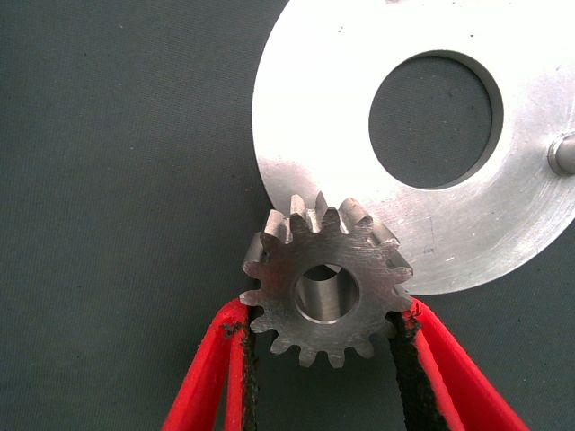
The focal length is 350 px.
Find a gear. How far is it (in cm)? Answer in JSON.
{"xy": [340, 309], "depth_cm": 8.5}
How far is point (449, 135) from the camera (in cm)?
13.5
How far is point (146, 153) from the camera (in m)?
0.138
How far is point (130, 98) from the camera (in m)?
0.134
